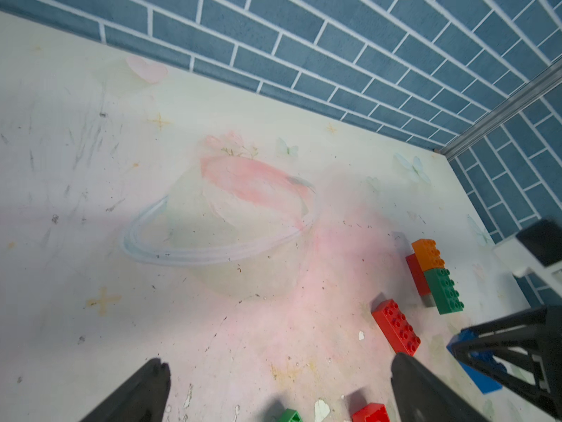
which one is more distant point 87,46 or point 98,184 From the camera's viewpoint, the farther of point 87,46 and point 98,184 is point 87,46.
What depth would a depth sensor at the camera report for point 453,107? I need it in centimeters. Along the camera's viewing axis, point 453,107 is 60.3 cm out.
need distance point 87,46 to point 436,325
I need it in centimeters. A string stretched from point 87,46 to point 436,325 would measure 62.0 cm.
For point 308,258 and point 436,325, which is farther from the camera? Of point 308,258 and point 436,325, the camera is farther from point 436,325.
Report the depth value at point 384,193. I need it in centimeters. Point 384,193 is at a depth of 47.3 cm.
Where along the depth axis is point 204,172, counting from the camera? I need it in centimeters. The depth of point 204,172 is 30.4 cm.
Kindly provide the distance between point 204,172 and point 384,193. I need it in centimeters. The segment joining point 204,172 and point 384,193 has a length of 34.7 cm.
